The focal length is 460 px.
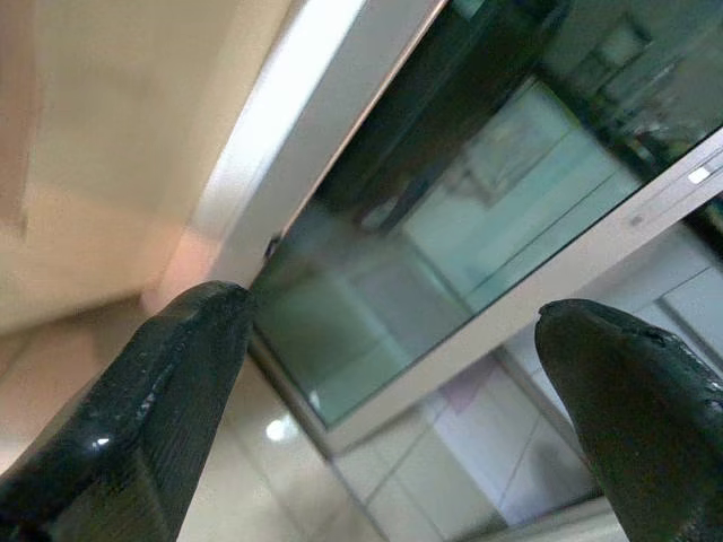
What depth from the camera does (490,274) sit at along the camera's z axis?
2.670ft

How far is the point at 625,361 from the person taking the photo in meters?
0.07

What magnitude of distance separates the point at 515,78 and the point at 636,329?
0.80m

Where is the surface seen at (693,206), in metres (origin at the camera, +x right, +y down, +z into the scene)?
(0.381, -0.069, 0.525)

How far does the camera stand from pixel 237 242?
2.485ft

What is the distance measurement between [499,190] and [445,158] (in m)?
0.11

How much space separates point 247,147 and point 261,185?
0.262 ft

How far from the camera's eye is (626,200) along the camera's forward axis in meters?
0.58

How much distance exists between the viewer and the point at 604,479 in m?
0.08

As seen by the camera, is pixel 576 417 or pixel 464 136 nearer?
pixel 576 417

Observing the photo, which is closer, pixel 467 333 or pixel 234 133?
pixel 234 133

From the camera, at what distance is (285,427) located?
3.160 ft

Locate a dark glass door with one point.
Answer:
(452,225)

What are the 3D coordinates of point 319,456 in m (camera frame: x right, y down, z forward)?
(-0.091, 0.405, 0.969)

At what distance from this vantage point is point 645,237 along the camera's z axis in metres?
0.56

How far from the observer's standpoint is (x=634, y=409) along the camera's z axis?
7.2cm

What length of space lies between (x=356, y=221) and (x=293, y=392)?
0.40 metres

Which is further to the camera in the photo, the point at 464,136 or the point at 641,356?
the point at 464,136
